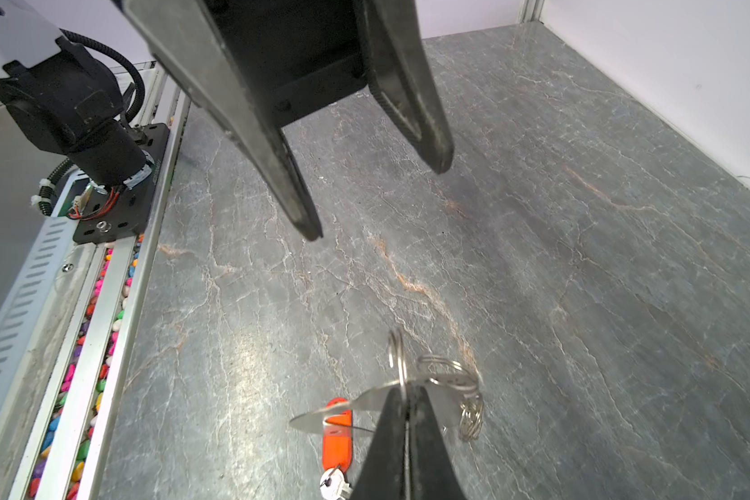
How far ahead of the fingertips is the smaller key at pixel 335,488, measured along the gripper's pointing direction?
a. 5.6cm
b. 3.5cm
a
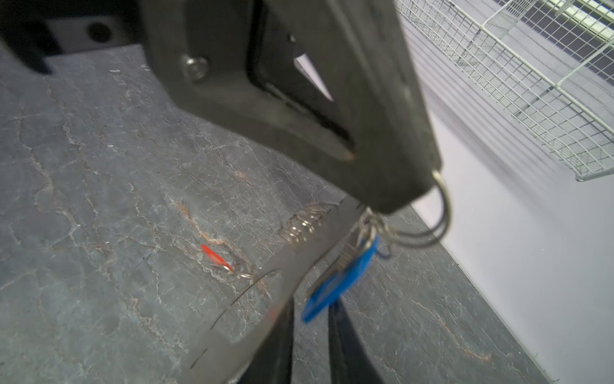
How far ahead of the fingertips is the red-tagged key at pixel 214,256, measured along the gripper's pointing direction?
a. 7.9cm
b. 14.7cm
b
